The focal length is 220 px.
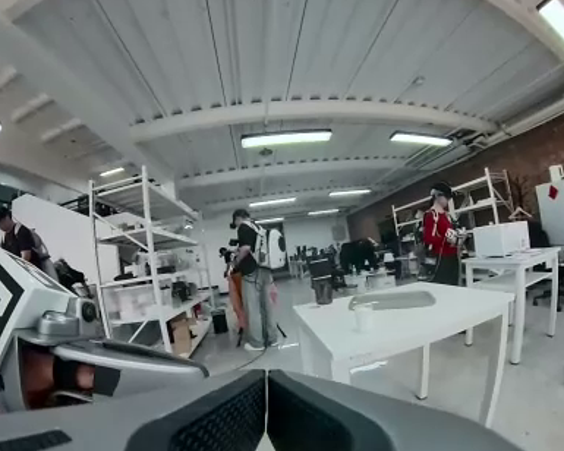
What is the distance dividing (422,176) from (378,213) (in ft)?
5.009

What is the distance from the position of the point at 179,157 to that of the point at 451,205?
5163 millimetres

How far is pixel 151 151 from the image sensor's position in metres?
3.098

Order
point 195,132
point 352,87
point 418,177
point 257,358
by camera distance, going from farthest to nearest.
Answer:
point 418,177
point 195,132
point 352,87
point 257,358

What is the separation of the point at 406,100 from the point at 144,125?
3.481m

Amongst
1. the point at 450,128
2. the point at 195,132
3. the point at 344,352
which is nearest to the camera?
the point at 344,352

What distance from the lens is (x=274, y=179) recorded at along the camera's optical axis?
520.9 centimetres

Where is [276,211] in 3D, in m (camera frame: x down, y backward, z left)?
(-0.360, -5.687, 0.148)

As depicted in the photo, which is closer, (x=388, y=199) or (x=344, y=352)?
(x=344, y=352)

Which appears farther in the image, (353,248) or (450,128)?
(353,248)

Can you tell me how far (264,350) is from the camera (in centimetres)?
229.7

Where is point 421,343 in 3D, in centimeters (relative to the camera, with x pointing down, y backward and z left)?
(33.9, -54.8, -42.8)

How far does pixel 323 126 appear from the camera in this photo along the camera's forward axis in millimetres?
3406

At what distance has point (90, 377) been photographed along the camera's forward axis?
8.6 cm

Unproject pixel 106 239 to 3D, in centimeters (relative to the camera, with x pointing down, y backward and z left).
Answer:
(7.8, -174.0, 164.7)

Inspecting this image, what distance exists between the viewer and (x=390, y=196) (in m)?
5.932

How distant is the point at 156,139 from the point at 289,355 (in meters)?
3.364

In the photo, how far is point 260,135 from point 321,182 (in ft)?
9.775

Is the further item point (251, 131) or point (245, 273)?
point (251, 131)

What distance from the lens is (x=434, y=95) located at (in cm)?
265.0

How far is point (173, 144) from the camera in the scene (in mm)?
3135

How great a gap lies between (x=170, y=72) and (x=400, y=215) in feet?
19.306

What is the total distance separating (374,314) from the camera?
776 millimetres
